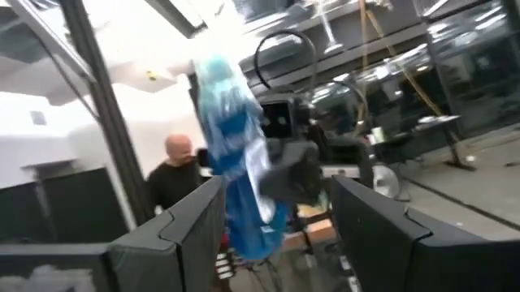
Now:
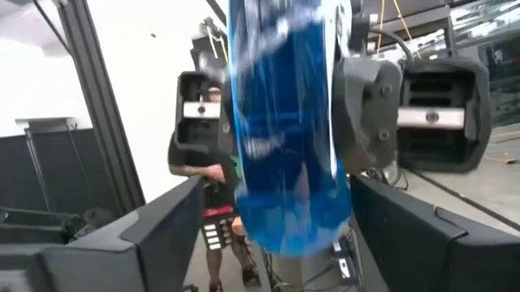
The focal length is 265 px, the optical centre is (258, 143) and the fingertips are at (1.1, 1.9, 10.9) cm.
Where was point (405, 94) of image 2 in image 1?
[329, 156]
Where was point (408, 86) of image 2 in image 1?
[331, 151]
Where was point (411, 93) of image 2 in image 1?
[333, 155]
